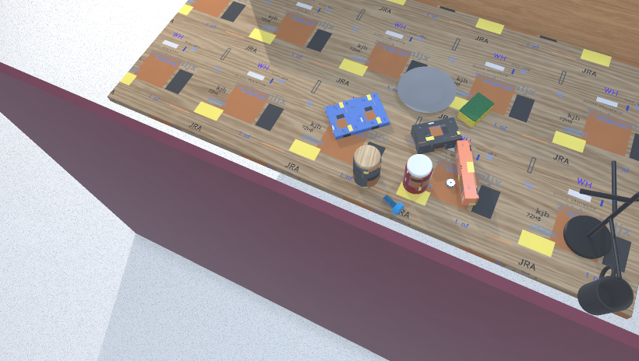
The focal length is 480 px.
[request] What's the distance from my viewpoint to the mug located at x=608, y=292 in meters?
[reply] 1.19 m
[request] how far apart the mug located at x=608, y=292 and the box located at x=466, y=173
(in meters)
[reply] 0.46 m
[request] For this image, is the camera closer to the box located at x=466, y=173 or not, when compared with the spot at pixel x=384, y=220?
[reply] yes
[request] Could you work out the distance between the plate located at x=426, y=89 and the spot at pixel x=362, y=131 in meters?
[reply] 0.26 m
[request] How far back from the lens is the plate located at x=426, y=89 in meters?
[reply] 1.57 m
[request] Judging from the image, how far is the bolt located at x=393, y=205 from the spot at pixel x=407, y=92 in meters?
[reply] 0.42 m
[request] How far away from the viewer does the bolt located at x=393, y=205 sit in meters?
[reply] 1.37 m
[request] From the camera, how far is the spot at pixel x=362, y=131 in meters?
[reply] 1.52 m
